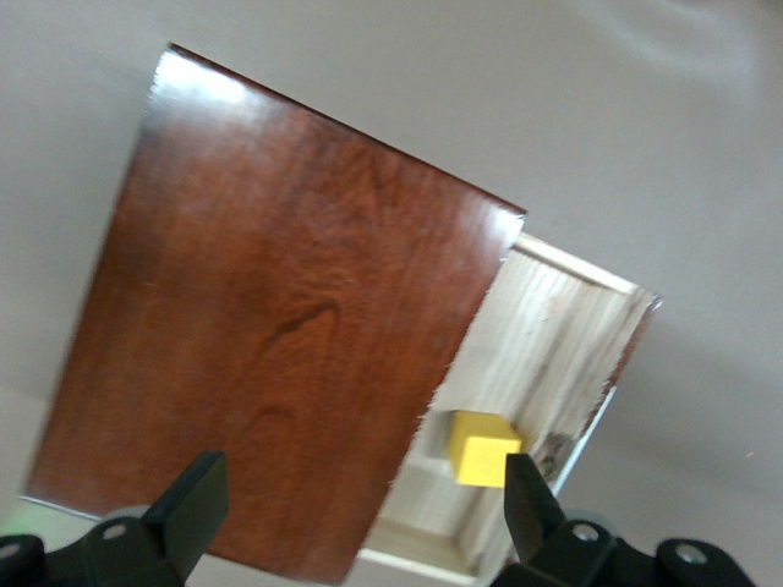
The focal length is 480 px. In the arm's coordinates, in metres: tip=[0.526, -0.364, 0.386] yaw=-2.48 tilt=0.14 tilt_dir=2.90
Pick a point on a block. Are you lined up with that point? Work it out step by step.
Block: at (482, 439)
Going straight down, the gripper lands at: (359, 336)
Gap right in the image ≈ 0.105 m
Gap up in the image ≈ -0.110 m
Image right, in the arm's axes = (cos(yaw), sin(yaw)) = (cos(-2.48), sin(-2.48)) = (-0.789, -0.614)
Image up, in the arm's axes = (-sin(yaw), cos(yaw)) = (0.614, -0.789)
Move = gap right · image right + gap up · image up = 0.105 · (-0.789, -0.614) + (-0.110) · (0.614, -0.789) = (-0.150, 0.022) m
Target = tip + move = (0.526, -0.364) + (-0.150, 0.022) = (0.376, -0.342) m
Length of the move = √((-0.150)² + 0.022²) = 0.152 m
Lined up (within 0.02 m)? 0.152 ≥ 0.02, so no
